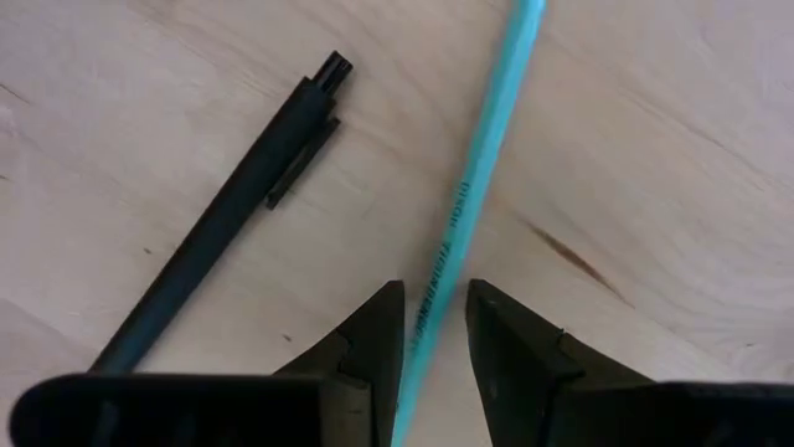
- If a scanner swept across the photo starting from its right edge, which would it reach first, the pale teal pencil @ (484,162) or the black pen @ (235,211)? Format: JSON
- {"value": "the pale teal pencil"}
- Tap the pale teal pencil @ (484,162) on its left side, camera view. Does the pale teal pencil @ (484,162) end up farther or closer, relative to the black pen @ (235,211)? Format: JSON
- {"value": "farther"}
